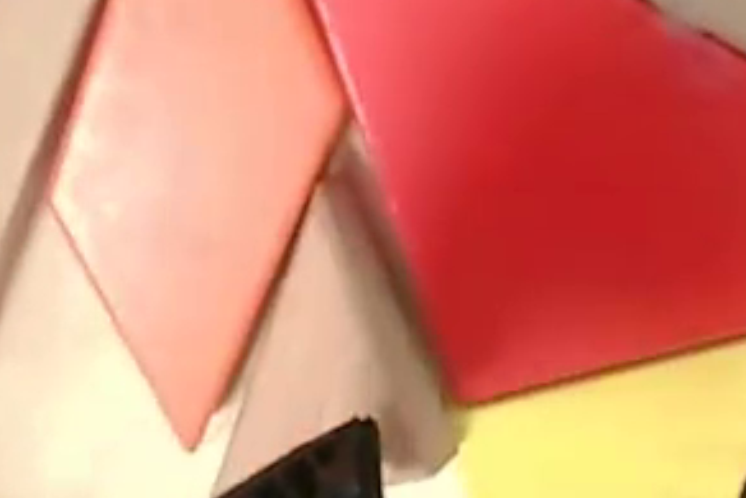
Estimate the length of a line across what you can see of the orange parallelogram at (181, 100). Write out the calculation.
Physical span ≈ 2.8 cm
Endpoints: (86, 69), (331, 149)
Span in pixels = √((331 − 86)² + (149 − 69)²) = 258 px
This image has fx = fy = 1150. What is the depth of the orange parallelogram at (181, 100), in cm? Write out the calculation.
Depth = focal length × physical span / span in pixels = 1150 × 2.8 / 258 = 12.5 cm
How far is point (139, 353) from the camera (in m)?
0.140
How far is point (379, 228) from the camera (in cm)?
13.4
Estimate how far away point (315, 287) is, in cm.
13.4
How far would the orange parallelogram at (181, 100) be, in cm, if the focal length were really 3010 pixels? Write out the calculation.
Depth = focal length × physical span / span in pixels = 3010 × 2.8 / 258 = 32.7 cm
